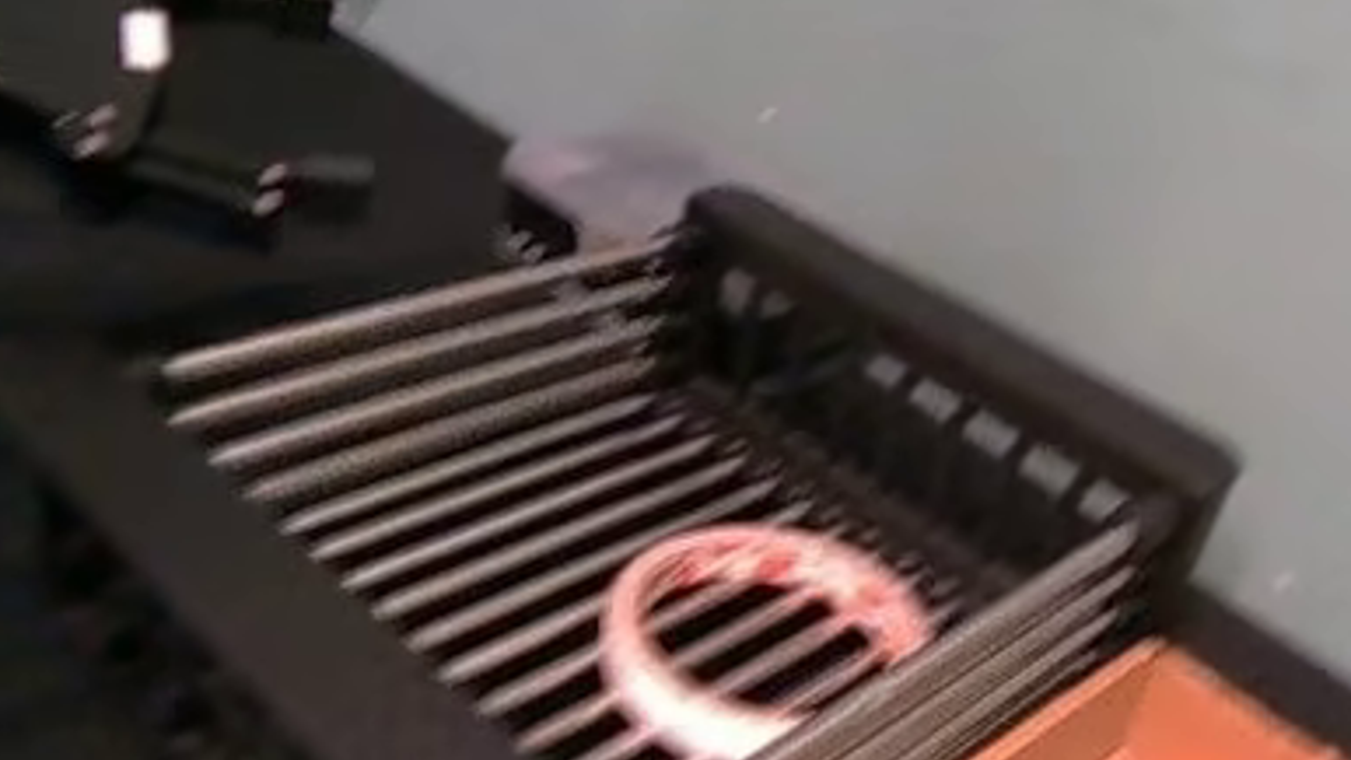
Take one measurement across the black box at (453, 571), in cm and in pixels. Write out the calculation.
Actual span ≈ 25.7 cm
Edge pixels: (182, 758), (892, 271)
Span in the image = sqrt((892 - 182)^2 + (758 - 271)^2) = 861 px
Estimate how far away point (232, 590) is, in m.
0.27
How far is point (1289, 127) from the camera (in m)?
0.45
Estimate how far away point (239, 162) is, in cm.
36.5
